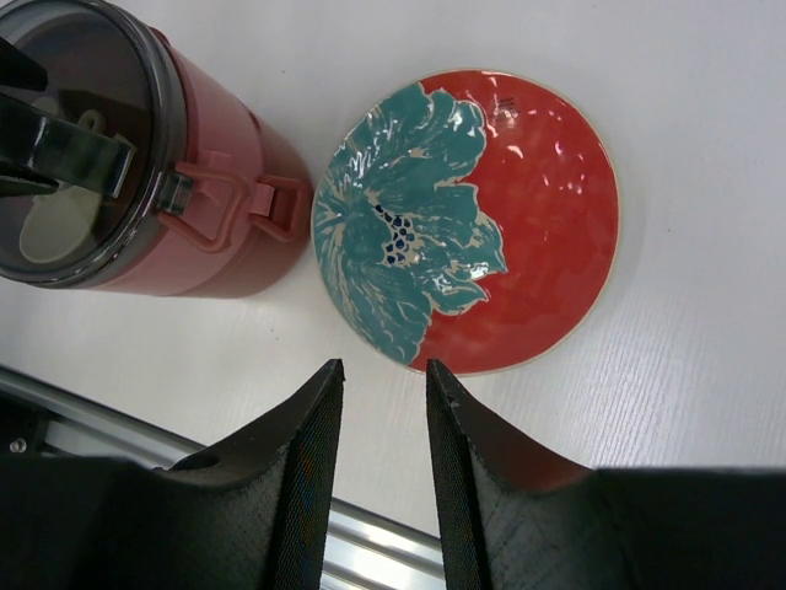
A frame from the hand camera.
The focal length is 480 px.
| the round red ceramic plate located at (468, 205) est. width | 20.9 cm. |
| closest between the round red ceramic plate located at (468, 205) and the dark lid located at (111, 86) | The dark lid. |
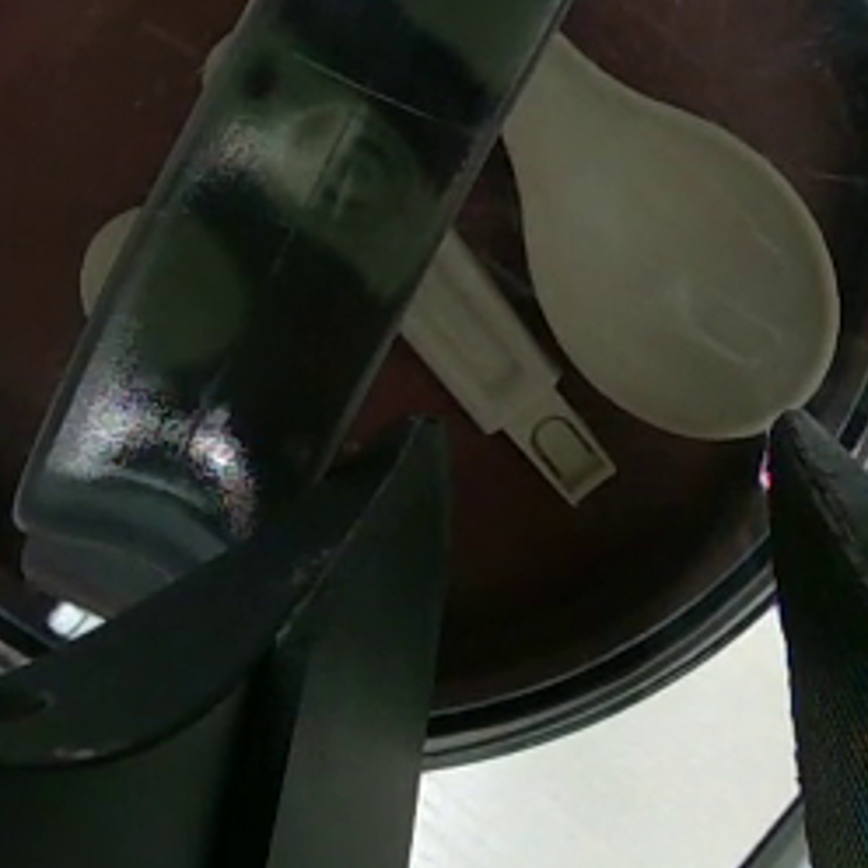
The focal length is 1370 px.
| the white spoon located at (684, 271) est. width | 4.3 cm. |
